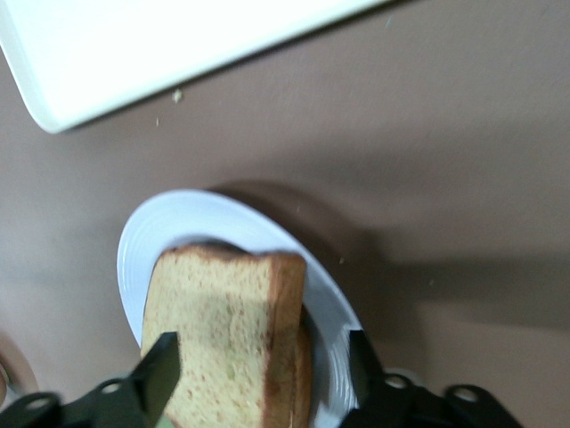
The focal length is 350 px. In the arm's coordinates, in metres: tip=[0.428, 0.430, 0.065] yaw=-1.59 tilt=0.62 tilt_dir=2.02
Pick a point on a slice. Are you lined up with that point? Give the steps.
Slice: pixel (230, 303)
Where the gripper would land if it went straight down: (268, 335)
Offset right in the image ≈ -0.027 m
Offset up in the image ≈ 0.005 m
Image right, in the arm's axes = (cos(yaw), sin(yaw)) = (cos(-1.59), sin(-1.59)) = (-0.019, -1.000)
Image up, in the arm's axes = (-sin(yaw), cos(yaw)) = (1.000, -0.019)
Move = offset right × image right + offset up × image up = -0.027 × (-0.019, -1.000) + 0.005 × (1.000, -0.019) = (0.006, 0.027) m
Target = tip + move = (0.428, 0.430) + (0.006, 0.027) = (0.434, 0.457) m
Length of the move = √(0.006² + 0.027²) = 0.028 m
Lined up (within 0.02 m)? 0.028 ≥ 0.02, so no
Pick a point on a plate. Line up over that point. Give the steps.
Plate: pixel (176, 218)
Where the gripper would land if it went straight down: (268, 335)
Offset right in the image ≈ -0.092 m
Offset up in the image ≈ 0.032 m
Image right, in the arm's axes = (cos(yaw), sin(yaw)) = (cos(-1.59), sin(-1.59)) = (-0.019, -1.000)
Image up, in the arm's axes = (-sin(yaw), cos(yaw)) = (1.000, -0.019)
Move = offset right × image right + offset up × image up = -0.092 × (-0.019, -1.000) + 0.032 × (1.000, -0.019) = (0.034, 0.091) m
Target = tip + move = (0.428, 0.430) + (0.034, 0.091) = (0.462, 0.521) m
Length of the move = √(0.034² + 0.091²) = 0.097 m
Lined up to begin with (within 0.02 m)? 0.097 ≥ 0.02, so no
